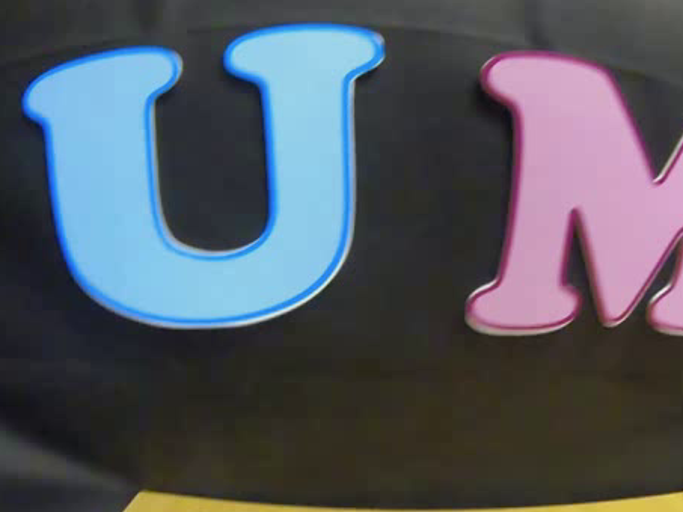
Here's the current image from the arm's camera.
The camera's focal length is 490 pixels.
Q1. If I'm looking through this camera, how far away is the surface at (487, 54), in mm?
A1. 388 mm

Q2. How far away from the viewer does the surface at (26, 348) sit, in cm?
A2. 46.8 cm

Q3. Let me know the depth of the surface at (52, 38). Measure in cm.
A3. 38.2 cm

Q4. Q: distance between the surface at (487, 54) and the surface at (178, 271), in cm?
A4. 36.1 cm

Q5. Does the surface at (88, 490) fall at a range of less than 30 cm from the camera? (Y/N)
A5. N

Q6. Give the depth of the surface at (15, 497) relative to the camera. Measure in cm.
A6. 51.9 cm

